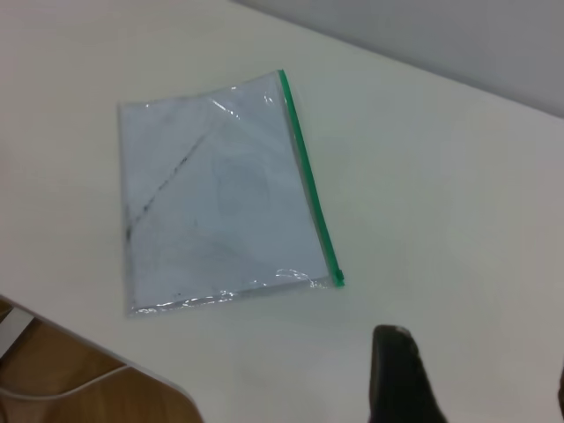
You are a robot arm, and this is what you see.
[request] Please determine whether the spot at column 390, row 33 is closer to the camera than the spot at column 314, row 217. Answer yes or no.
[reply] No
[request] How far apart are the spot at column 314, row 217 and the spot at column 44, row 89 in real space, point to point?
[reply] 41.6 centimeters
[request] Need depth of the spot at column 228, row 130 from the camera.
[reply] 71.6 centimeters
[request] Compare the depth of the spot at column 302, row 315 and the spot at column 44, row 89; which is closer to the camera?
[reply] The spot at column 302, row 315
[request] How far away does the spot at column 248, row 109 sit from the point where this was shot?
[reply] 73.9 centimeters
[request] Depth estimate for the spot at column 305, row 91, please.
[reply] 76.6 centimeters
